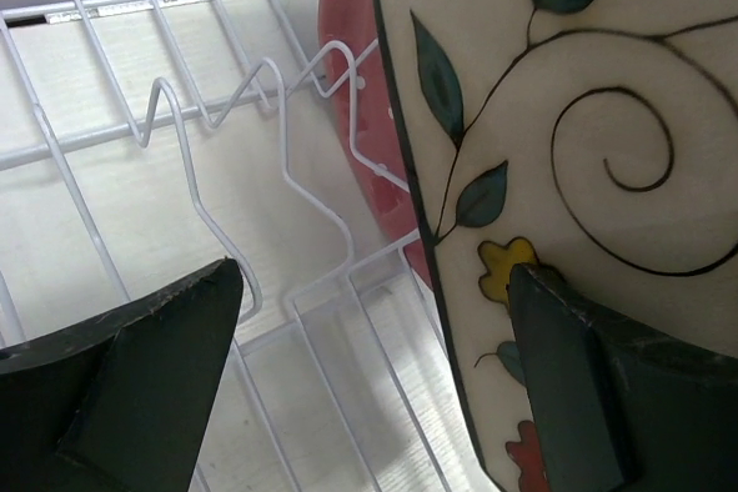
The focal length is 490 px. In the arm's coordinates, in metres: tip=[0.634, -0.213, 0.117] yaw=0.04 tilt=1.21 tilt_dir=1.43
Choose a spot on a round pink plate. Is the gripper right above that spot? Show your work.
Round pink plate: at (344, 15)
Going straight down, the gripper lands at: (292, 304)
Offset right in the picture ~ 0.000 m
Offset up in the picture ~ 0.117 m
Picture right, in the arm's axes = (cos(yaw), sin(yaw)) = (cos(0.04), sin(0.04)) = (0.999, 0.040)
Picture up, in the arm's axes = (-sin(yaw), cos(yaw)) = (-0.040, 0.999)
Move = offset right * picture right + offset up * picture up = 0.000 * (0.999, 0.040) + 0.117 * (-0.040, 0.999) = (-0.005, 0.117) m
Goal = tip + move = (0.634, -0.213) + (-0.005, 0.117) = (0.629, -0.096) m
Distance to move = sqrt((-0.005)**2 + 0.117**2) = 0.117 m
Lined up (within 0.02 m)? 0.117 >= 0.02, so no
